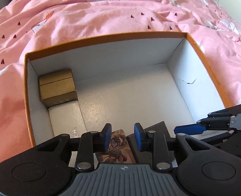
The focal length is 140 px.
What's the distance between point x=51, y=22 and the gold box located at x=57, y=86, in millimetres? 196 millimetres
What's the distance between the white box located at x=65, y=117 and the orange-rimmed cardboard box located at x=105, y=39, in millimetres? 140 millimetres
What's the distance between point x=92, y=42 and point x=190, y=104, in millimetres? 247 millimetres
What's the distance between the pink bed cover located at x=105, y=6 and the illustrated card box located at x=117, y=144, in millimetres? 439 millimetres
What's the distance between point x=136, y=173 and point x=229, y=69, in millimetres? 386 millimetres
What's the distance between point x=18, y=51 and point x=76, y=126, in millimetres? 241 millimetres
